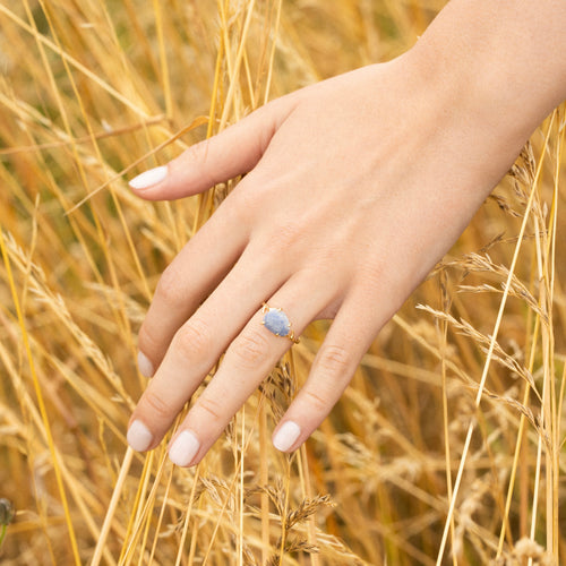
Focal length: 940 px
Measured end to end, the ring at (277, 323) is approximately 1.9 cm.
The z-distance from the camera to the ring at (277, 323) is 34.7 cm.
